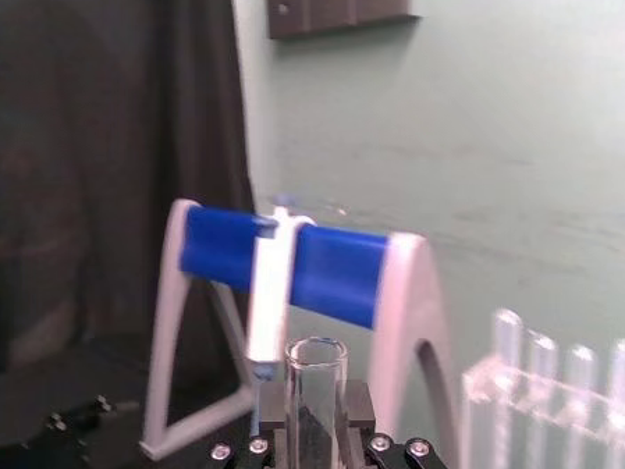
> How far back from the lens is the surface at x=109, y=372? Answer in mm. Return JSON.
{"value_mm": 779}
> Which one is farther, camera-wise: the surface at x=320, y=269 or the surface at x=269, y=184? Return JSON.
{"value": "surface at x=269, y=184"}
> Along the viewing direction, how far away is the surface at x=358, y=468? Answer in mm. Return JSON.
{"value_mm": 137}
